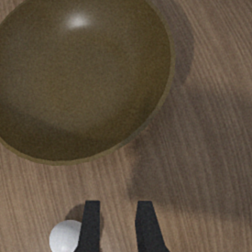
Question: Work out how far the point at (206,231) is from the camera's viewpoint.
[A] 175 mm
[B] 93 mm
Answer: [A]

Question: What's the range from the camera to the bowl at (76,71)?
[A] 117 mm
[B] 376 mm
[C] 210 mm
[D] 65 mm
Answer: [C]

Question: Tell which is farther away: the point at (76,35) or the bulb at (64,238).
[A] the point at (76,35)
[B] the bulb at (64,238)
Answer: [A]

